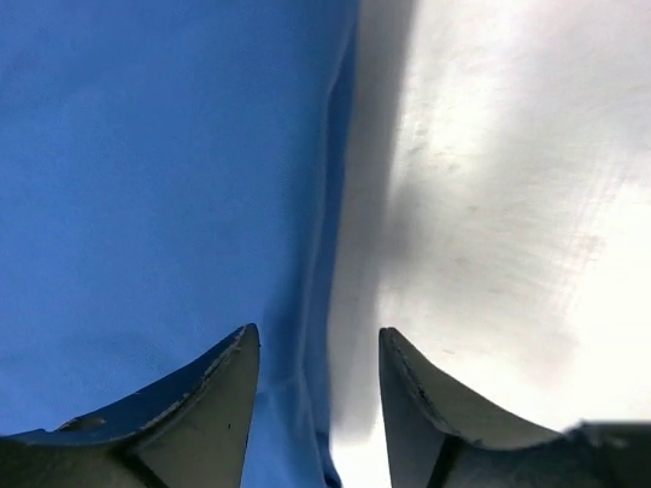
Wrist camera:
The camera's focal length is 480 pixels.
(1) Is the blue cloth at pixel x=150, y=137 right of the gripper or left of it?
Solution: Left
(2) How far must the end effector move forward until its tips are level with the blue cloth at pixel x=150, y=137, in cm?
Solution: 6.1 centimetres
